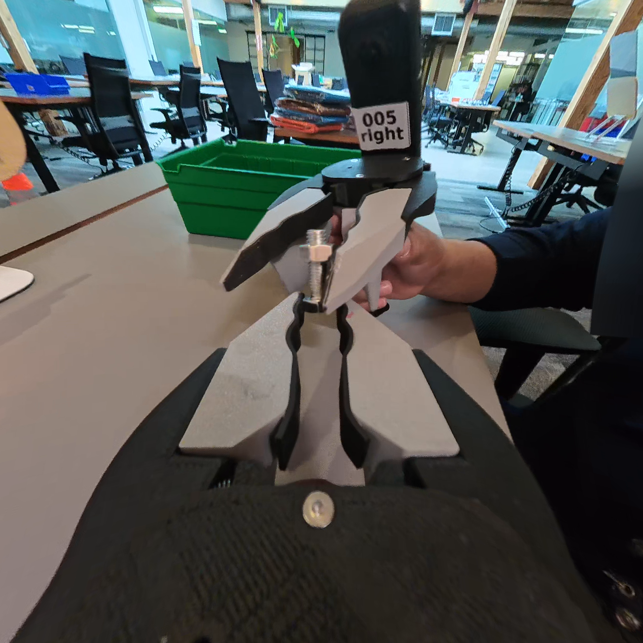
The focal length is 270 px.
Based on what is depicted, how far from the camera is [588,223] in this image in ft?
0.99

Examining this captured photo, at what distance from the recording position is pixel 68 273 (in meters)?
0.33

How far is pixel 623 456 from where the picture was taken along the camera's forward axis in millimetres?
215

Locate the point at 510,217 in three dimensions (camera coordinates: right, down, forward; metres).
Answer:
(1.957, -1.074, 2.787)

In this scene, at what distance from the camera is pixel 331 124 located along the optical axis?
153.7 centimetres

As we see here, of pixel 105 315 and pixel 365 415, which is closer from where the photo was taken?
pixel 365 415

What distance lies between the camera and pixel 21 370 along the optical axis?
0.23m

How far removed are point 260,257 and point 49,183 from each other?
3235 millimetres

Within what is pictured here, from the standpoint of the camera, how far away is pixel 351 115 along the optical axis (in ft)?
5.14

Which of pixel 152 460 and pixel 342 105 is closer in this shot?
pixel 152 460

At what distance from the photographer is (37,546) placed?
145 mm

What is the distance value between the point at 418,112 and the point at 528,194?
437.1cm

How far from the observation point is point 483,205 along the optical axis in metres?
3.10

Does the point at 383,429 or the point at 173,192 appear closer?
the point at 383,429

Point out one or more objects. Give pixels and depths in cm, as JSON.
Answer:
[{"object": "silver bolt", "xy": [314, 275], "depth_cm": 12.1}, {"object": "green bin", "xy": [243, 181], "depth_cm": 35.8}]

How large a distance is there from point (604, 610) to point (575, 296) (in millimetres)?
283

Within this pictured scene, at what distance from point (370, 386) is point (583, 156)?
2.95 meters

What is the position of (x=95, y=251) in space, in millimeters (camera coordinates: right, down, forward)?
(-316, -98, 377)
